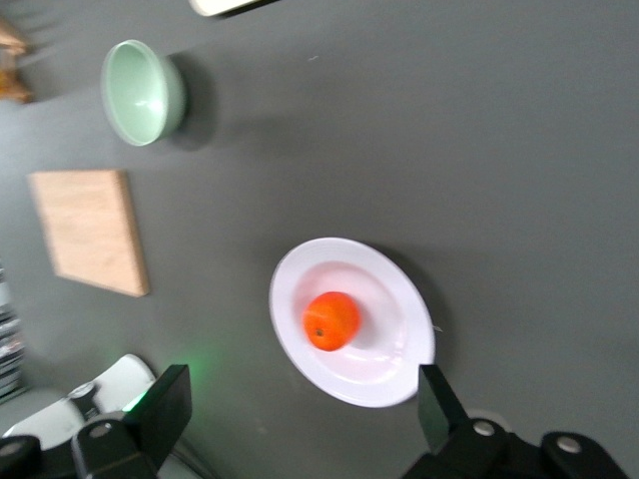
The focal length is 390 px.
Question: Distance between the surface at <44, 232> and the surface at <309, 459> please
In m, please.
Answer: 0.776 m

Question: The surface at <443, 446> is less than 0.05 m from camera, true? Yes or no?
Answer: no

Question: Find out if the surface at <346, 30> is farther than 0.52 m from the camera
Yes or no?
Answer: no

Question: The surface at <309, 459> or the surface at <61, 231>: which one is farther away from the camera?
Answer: the surface at <61, 231>

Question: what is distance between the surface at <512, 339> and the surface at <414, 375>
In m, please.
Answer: 0.111 m

